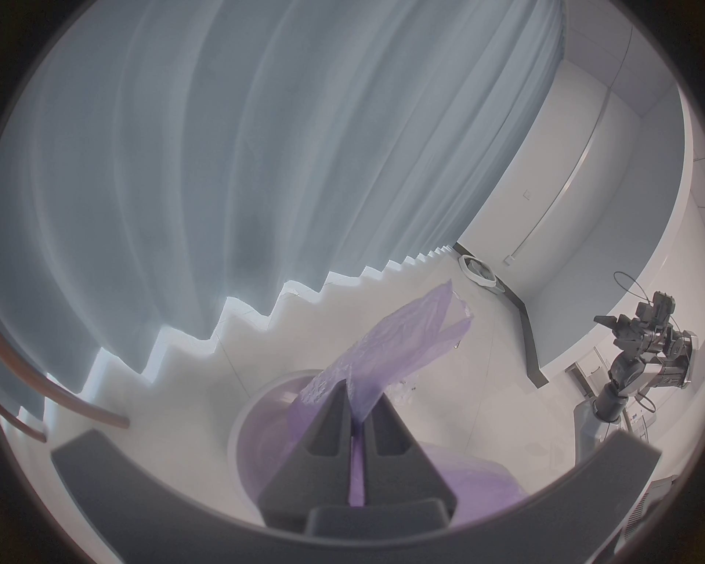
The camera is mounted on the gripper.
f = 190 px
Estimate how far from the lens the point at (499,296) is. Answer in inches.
62
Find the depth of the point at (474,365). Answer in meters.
0.75
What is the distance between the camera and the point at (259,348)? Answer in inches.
19
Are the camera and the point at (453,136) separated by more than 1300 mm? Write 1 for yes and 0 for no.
0
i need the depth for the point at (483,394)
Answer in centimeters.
64
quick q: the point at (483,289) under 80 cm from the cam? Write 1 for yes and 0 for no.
0
